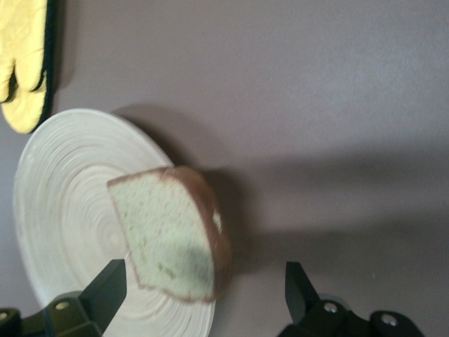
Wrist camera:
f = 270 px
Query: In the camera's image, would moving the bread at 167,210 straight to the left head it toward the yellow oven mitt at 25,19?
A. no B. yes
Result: B
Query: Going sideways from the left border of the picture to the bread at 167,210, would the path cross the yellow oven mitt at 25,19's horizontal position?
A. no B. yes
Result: B
